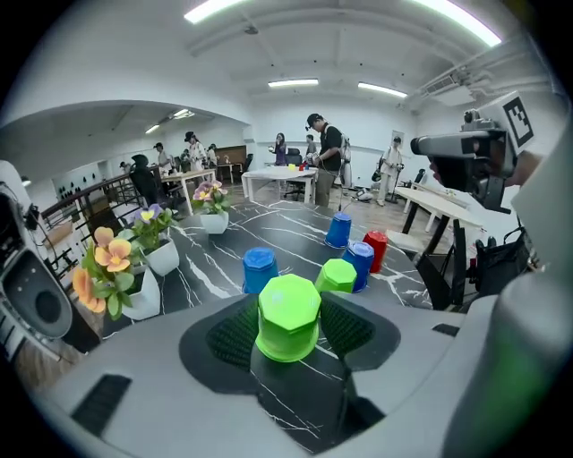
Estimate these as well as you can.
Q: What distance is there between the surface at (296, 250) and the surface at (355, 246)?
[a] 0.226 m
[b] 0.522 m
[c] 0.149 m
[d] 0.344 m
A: [c]
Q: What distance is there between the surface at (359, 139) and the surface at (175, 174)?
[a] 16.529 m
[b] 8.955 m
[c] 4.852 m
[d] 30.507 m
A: [c]
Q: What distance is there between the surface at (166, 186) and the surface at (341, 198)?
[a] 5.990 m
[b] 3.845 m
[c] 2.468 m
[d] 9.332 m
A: [b]
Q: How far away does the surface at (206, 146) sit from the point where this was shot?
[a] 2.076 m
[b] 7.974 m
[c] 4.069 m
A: [c]
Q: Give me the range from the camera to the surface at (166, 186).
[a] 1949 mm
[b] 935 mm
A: [a]
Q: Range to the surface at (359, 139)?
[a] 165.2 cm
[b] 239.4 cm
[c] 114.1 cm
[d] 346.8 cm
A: [d]
